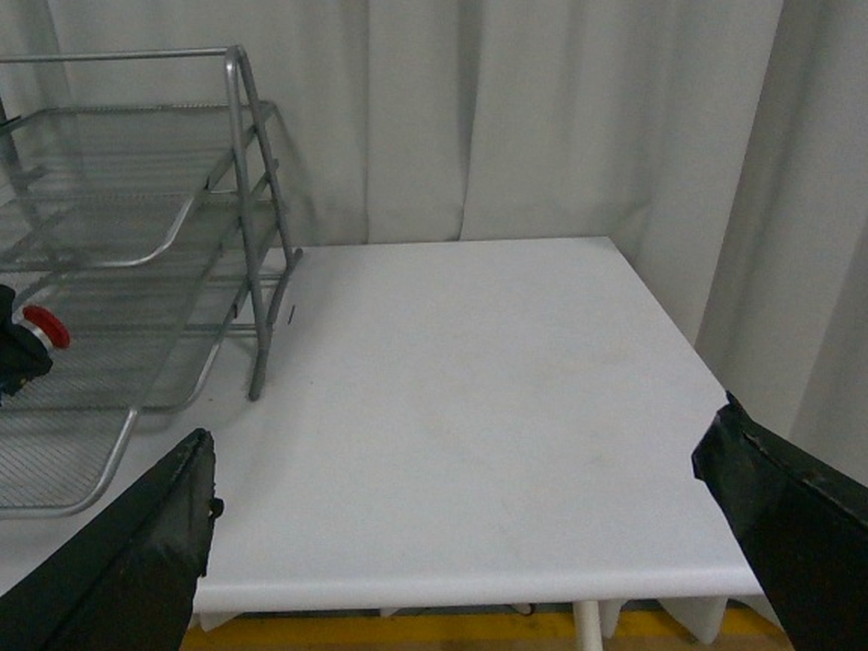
Operator: Relative to where the hand is now, is the button at (48, 326) left or right?
Robot: Left
Operator: how far do I still have to push forward to be even with the button at (48, 326)
Robot: 25.1 centimetres
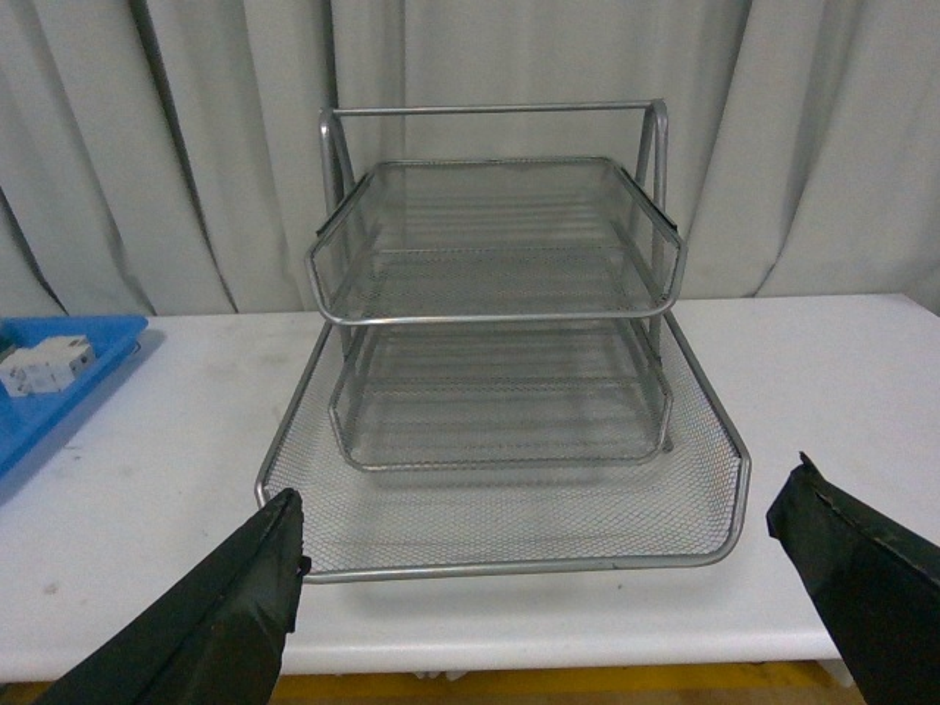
Operator: how far do I still have to push forward to be even with the rack at (500, 316)
Robot: 26.1 centimetres
